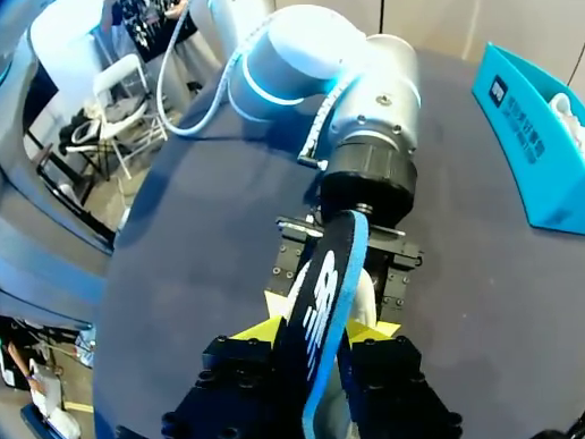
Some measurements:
Q: How far into the scene is the surface at (194, 56), counting from the camera?
(1) 111.2 cm
(2) 176.9 cm
A: 1
Q: Would you say the surface at (417, 278) or the surface at (189, 253) is farther from the camera?
(1) the surface at (417, 278)
(2) the surface at (189, 253)
A: 2
Q: Can you tell how far the surface at (444, 202) is from the camera?
(1) 26.5 cm
(2) 44.9 cm
(3) 76.3 cm
A: 1
Q: What's the distance to the surface at (187, 199) from the camera position?
(1) 32.8 cm
(2) 58.0 cm
A: 1
Q: How much further away from here is the surface at (206, 305) than the surface at (352, 166)?
(1) 17.9 cm
(2) 10.8 cm
(3) 29.9 cm
(4) 49.7 cm
A: 2
